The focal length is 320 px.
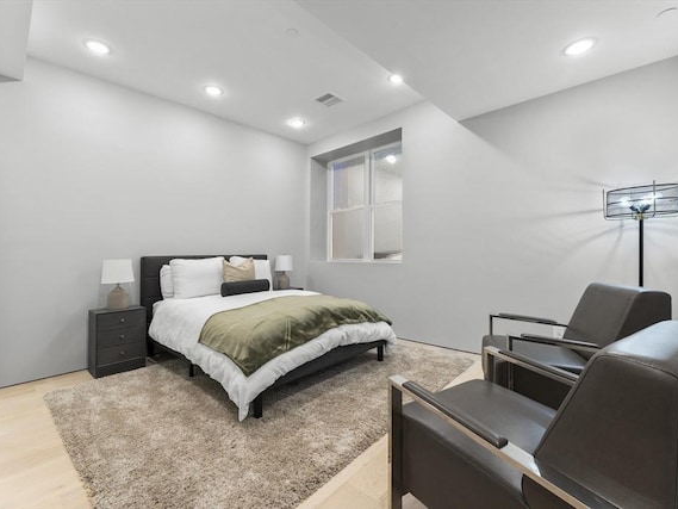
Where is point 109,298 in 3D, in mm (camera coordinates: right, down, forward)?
(-2266, 433, 3156)

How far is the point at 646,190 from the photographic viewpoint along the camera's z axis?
2.30m

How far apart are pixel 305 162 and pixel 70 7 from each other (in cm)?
331

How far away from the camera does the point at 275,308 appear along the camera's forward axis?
2790 millimetres

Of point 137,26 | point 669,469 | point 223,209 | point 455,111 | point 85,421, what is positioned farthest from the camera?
point 223,209

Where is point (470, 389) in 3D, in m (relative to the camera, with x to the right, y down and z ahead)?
(0.63, 0.65, 1.54)

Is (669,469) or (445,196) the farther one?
(445,196)

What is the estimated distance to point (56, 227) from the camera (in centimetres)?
303

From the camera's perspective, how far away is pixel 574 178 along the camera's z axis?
9.42 feet

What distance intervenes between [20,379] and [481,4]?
458cm

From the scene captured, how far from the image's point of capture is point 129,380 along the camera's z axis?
282cm

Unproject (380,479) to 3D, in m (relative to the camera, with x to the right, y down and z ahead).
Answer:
(0.21, 1.13, 1.61)

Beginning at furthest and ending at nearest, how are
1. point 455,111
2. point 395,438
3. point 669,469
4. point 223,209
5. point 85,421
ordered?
1. point 223,209
2. point 455,111
3. point 85,421
4. point 395,438
5. point 669,469

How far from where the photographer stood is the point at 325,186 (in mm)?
5464

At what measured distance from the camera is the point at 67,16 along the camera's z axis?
244cm

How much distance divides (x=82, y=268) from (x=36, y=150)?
1.14 meters

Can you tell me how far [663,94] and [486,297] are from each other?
2.14m

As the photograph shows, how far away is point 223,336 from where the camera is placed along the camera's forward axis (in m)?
2.37

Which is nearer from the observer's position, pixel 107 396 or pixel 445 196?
pixel 107 396

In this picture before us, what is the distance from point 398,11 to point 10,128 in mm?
3374

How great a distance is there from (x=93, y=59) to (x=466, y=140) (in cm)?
377

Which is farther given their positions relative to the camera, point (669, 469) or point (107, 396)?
point (107, 396)

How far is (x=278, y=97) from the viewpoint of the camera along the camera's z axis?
3.71 meters
